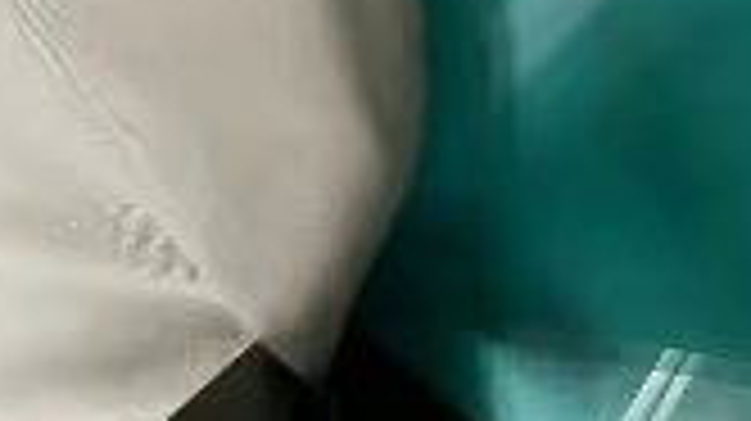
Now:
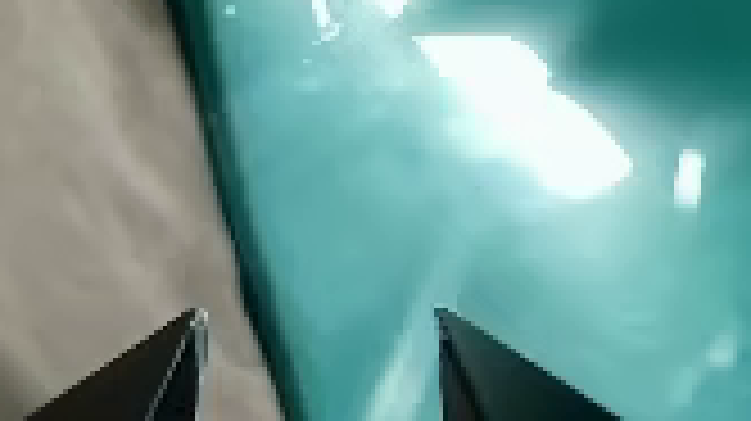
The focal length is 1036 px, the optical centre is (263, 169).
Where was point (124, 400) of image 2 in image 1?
on the gripper
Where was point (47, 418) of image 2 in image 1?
on the gripper
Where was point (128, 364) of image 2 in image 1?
on the gripper
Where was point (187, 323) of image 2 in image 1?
on the gripper
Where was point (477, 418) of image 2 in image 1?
on the gripper
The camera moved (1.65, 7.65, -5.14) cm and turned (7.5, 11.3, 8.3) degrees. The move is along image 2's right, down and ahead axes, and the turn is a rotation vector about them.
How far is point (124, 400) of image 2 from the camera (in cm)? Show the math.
In image 1: it moves with the camera, so can't triangulate
Depth ≈ 15.3 cm
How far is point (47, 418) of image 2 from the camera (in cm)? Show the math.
In image 1: it moves with the camera, so can't triangulate
Depth ≈ 14.7 cm
